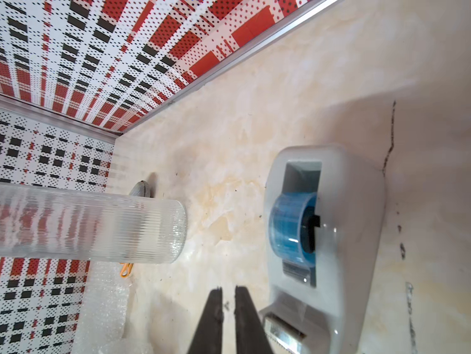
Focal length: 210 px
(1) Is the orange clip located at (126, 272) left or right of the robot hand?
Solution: left
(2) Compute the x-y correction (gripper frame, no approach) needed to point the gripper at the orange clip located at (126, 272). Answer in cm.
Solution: 20.0 cm to the left, then 24.3 cm down
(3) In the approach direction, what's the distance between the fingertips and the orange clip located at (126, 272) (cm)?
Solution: approximately 24.0 cm
